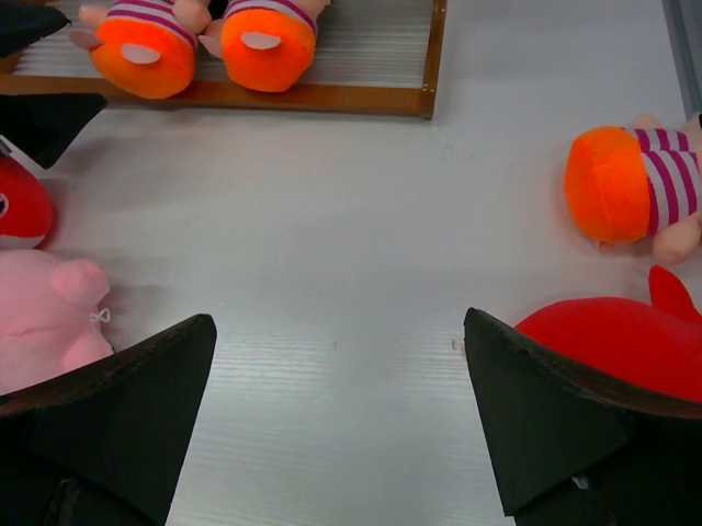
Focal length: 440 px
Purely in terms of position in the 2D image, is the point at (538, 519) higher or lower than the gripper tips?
lower

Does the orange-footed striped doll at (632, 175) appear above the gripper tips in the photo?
yes

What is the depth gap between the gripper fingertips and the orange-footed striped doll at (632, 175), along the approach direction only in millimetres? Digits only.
147

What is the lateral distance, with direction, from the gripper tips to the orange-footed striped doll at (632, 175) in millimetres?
right by 191

